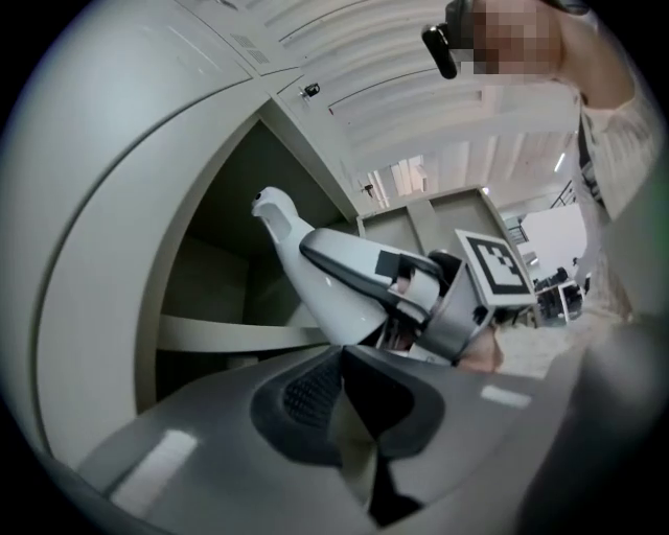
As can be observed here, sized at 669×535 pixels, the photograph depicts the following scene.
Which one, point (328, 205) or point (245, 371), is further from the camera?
point (328, 205)

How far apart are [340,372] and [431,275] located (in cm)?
9.3

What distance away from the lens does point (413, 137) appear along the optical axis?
3.754ft

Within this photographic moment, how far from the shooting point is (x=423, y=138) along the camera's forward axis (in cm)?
112.7

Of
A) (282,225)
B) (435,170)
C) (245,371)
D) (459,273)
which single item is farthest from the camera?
(435,170)

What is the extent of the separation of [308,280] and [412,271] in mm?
79

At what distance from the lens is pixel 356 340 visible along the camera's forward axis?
0.352 feet

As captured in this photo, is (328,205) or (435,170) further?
(435,170)

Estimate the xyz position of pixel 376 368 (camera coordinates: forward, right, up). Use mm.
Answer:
(73, 21, -53)

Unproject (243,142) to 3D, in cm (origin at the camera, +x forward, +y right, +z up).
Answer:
(16.6, -13.2, 17.6)

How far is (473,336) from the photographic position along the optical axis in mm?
65

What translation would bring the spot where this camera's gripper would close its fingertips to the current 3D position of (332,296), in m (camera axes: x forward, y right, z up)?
(0.009, -0.012, 0.032)

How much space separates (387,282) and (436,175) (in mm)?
4154

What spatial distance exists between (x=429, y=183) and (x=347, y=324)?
14.098 feet

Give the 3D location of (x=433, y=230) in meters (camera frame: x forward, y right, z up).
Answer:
(0.237, 0.160, 0.063)

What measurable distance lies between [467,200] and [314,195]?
0.290 metres

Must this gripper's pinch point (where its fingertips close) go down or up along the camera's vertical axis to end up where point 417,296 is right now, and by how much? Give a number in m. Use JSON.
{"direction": "up", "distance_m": 0.035}

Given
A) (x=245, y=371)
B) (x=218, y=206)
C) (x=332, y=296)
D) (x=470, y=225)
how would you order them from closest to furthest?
(x=245, y=371), (x=332, y=296), (x=470, y=225), (x=218, y=206)

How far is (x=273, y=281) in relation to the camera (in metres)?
0.402

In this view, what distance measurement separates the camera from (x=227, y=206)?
10.62 inches

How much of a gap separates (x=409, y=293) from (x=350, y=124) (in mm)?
1800

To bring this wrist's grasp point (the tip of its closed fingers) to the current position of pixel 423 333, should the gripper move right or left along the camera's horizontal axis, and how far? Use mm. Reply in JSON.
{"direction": "right", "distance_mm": 41}

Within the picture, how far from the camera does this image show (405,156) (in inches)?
51.76

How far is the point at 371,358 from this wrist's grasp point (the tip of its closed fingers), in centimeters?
2.9

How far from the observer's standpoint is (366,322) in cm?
11.0

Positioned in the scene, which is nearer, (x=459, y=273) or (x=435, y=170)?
(x=459, y=273)

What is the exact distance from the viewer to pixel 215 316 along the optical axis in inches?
13.85
